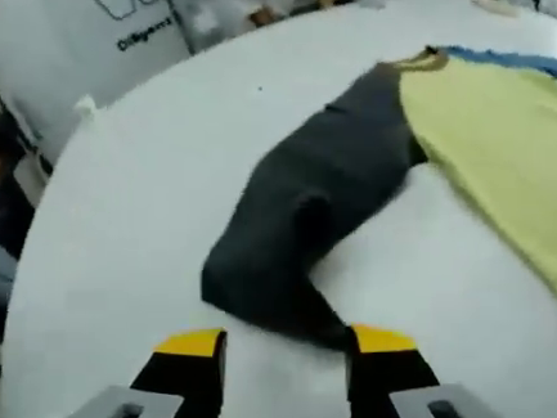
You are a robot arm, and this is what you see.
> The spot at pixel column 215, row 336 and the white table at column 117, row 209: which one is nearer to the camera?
the spot at pixel column 215, row 336
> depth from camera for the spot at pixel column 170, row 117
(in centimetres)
43.2 centimetres
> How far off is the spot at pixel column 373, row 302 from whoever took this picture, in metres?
0.146 metres
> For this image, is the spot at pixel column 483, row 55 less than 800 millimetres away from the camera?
yes
